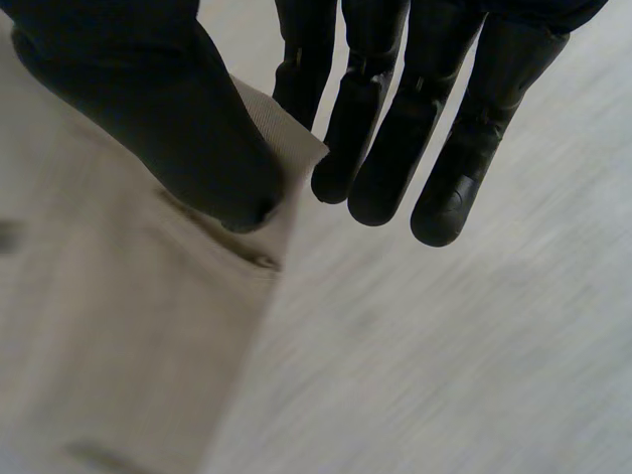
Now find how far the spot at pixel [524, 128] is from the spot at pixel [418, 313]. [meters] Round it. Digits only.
0.30
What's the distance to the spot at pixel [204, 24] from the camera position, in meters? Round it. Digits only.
0.68
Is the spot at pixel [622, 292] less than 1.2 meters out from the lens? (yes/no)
yes
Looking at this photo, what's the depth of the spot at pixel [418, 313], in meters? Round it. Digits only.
0.51
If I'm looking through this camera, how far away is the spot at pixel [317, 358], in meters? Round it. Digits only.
0.52
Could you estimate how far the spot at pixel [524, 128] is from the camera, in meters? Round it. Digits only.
0.55
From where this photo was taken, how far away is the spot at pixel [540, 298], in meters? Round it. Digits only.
0.50
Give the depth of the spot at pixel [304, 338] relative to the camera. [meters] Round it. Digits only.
0.53
